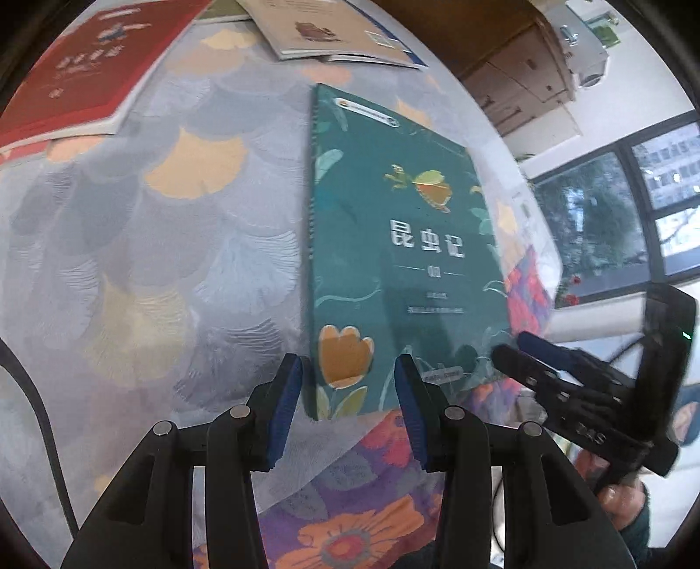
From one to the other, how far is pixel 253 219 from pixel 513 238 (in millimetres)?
274

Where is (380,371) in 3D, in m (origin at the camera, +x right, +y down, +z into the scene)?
(0.018, 0.044, 0.143)

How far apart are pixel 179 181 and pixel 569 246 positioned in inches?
89.12

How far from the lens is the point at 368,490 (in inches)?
4.99

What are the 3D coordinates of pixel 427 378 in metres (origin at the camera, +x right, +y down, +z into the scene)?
(0.050, 0.054, 0.156)

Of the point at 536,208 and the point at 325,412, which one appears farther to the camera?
the point at 536,208

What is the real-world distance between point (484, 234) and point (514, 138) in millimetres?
1648

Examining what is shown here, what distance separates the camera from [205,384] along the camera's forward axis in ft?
0.336

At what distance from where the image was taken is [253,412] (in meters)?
0.076

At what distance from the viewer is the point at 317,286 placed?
0.136 m

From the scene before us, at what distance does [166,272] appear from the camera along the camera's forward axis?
10.3 centimetres

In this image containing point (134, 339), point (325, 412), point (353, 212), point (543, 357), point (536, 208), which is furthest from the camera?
point (536, 208)

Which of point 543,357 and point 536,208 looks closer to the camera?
point 543,357

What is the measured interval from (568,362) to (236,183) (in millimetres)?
275

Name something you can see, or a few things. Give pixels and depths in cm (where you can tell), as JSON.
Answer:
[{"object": "red book", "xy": [78, 73]}, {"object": "tan book", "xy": [323, 26]}, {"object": "tablecloth", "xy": [130, 262], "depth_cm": 9.4}, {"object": "green book", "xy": [393, 262], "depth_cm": 16.2}]

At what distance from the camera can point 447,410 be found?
2.93 inches

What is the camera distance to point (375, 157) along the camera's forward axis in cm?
17.5

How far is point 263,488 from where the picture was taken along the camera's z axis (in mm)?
102
